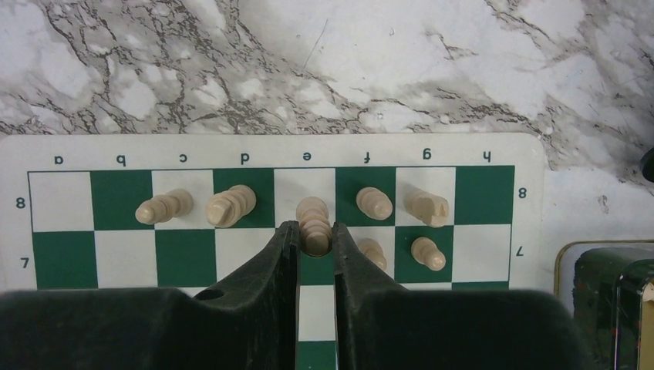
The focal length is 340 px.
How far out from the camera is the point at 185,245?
0.675ft

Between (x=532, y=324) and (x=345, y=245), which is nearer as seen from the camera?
(x=532, y=324)

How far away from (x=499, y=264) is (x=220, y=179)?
0.598ft

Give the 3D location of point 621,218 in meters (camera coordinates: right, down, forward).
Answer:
(0.188, 0.020, 0.213)

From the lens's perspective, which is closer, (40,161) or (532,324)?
(532,324)

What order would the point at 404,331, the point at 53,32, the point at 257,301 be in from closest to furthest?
1. the point at 404,331
2. the point at 257,301
3. the point at 53,32

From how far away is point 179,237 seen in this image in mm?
205

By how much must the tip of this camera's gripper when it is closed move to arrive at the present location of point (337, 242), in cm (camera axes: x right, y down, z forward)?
(0.8, 0.0, -3.6)

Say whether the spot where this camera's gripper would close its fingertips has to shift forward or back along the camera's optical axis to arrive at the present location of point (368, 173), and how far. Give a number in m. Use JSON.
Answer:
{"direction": "forward", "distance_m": 0.056}

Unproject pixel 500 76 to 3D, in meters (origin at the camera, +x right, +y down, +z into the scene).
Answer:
(0.105, -0.067, 0.203)

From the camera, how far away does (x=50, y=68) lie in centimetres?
19.6

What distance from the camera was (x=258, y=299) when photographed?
6.6 cm

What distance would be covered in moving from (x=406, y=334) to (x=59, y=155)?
241 millimetres

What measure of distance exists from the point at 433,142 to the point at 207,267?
0.16 m

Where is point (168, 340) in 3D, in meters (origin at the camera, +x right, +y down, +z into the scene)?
(-0.016, 0.015, 0.033)

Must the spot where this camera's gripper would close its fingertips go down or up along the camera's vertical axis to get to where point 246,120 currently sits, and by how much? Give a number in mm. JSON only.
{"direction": "up", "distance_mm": 59}

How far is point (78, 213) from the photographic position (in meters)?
0.20

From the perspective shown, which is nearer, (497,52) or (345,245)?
(345,245)

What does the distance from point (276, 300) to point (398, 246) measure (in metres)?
0.15

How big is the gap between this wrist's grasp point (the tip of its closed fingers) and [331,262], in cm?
6.7

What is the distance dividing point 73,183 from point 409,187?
0.670 ft

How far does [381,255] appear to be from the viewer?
204 millimetres

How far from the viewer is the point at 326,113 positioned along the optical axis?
202 millimetres

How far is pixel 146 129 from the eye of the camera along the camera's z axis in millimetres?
201

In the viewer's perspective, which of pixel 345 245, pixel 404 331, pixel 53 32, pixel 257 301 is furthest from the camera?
pixel 53 32

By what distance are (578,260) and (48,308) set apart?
246 millimetres

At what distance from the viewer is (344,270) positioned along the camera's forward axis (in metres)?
0.09
